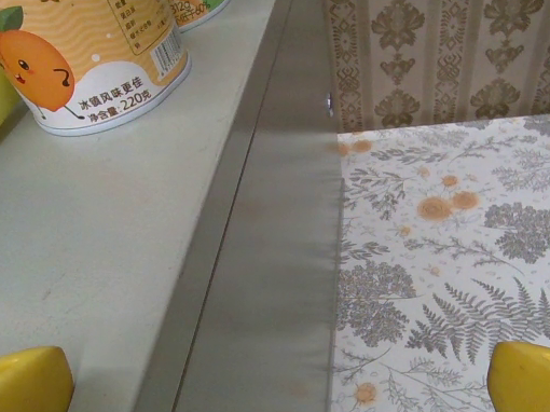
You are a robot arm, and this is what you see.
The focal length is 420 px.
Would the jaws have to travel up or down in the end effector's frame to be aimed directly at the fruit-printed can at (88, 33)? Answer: Up.
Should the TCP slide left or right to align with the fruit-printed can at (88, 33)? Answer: Left.
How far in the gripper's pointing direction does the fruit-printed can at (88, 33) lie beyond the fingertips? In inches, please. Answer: 3.3 in.
